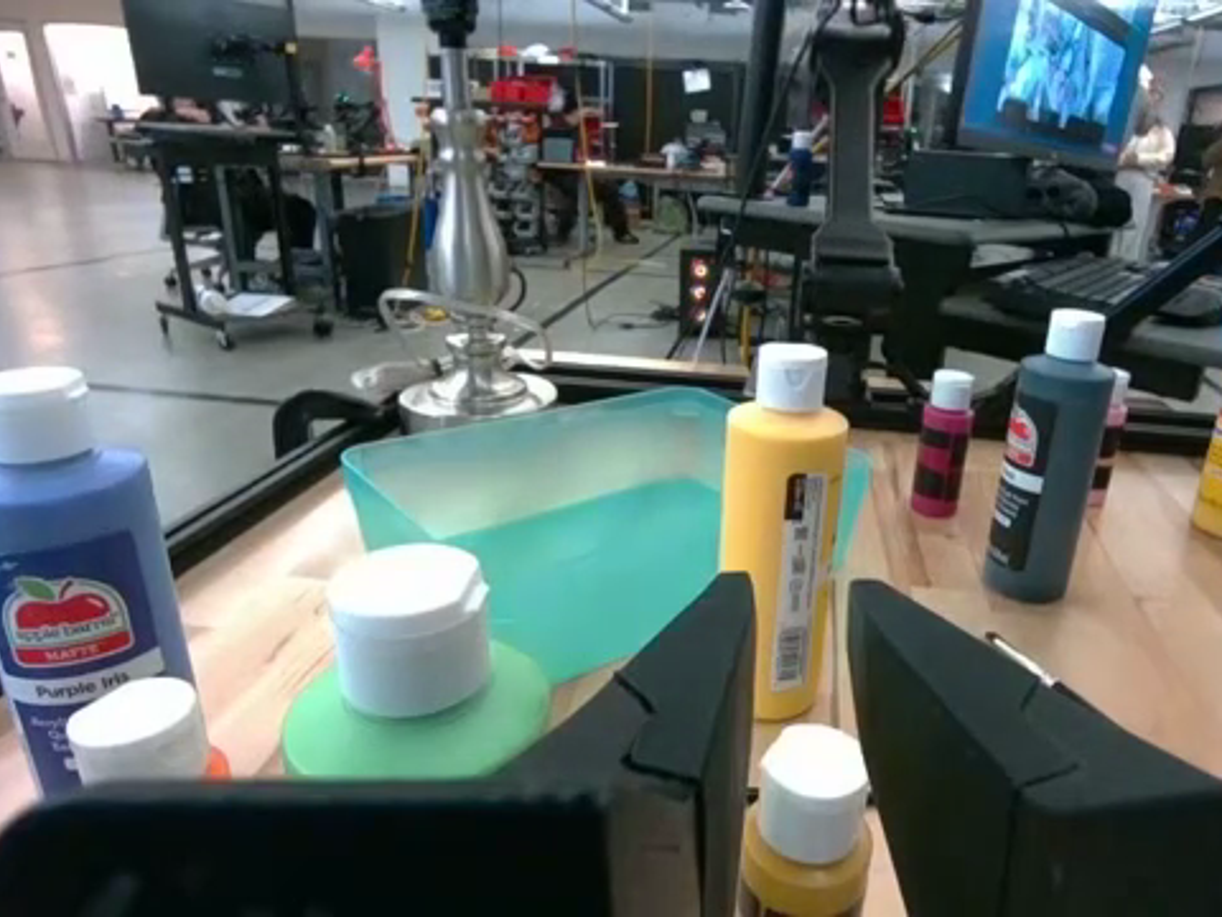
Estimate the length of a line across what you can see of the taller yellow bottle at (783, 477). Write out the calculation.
Actual span: about 16.7 cm
Opposite edges: (765, 722), (794, 343)
Span in pixels = sqrt((794 - 765)^2 + (722 - 343)^2) = 380 px
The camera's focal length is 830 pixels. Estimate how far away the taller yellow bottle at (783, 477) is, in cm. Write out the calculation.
Distance = focal length * actual span / span in pixels = 830 * 16.7 / 380 = 36.5 cm
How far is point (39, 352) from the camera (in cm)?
310.1
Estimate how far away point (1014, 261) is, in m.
1.074
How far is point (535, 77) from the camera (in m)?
4.505
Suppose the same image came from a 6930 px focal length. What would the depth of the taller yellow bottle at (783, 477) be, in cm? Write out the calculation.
Distance = focal length * actual span / span in pixels = 6930 * 16.7 / 380 = 304.6 cm
